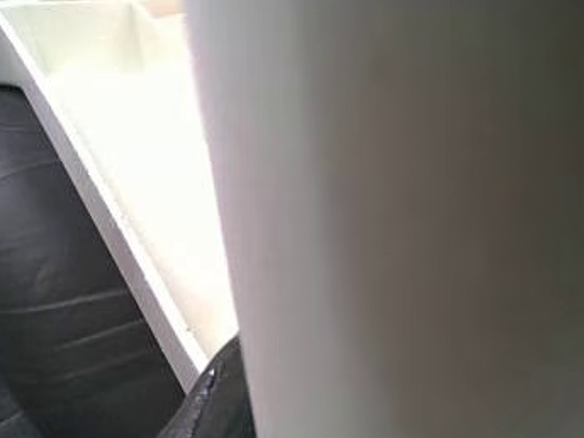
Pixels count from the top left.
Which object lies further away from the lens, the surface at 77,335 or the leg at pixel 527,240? the surface at 77,335
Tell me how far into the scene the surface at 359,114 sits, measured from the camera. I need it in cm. 4.8 cm
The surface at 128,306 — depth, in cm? 22.5 cm
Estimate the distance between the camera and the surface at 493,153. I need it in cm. 4.6 cm
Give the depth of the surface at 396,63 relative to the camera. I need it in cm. 4.6 cm
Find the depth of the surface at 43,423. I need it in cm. 18.5 cm
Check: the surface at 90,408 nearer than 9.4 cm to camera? nope
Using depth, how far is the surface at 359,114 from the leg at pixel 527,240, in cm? 1.5 cm
